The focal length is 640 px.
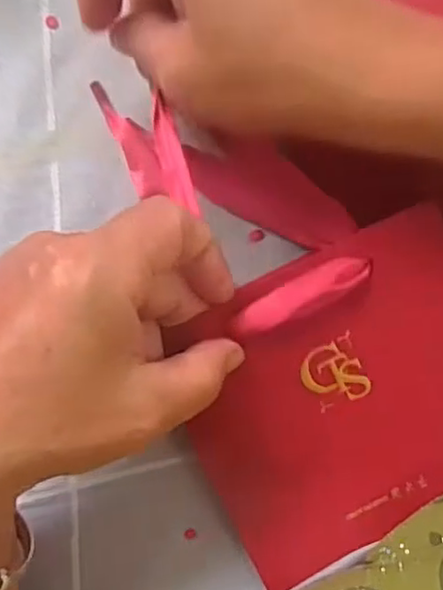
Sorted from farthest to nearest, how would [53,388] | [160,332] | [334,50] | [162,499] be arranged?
[162,499] → [160,332] → [334,50] → [53,388]

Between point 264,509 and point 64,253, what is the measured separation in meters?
0.14

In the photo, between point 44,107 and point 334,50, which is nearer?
point 334,50

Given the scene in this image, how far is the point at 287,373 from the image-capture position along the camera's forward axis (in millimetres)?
270

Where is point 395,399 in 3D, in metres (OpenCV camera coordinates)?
(0.078, 0.048, 0.275)

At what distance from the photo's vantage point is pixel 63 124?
1.045 feet

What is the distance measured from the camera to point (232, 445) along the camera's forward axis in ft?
0.90

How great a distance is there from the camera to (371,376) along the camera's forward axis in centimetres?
27.3

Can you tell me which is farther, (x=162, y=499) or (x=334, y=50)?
(x=162, y=499)

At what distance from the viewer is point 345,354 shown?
271 mm

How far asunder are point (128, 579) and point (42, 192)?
18.0 centimetres

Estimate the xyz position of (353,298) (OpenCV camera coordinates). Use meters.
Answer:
(0.056, 0.003, 0.266)

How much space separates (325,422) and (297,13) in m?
0.16

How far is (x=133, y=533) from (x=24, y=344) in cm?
13.2

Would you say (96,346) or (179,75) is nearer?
(96,346)

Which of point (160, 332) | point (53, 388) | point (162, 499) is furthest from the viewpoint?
point (162, 499)

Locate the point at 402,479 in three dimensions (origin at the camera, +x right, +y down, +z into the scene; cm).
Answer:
(8.4, 8.6, 27.9)

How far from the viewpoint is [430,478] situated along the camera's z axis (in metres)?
0.28

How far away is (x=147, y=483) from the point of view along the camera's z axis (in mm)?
294

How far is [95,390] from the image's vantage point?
0.680 ft

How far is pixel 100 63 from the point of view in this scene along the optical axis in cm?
31.9

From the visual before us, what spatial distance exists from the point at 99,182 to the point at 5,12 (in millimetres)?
83
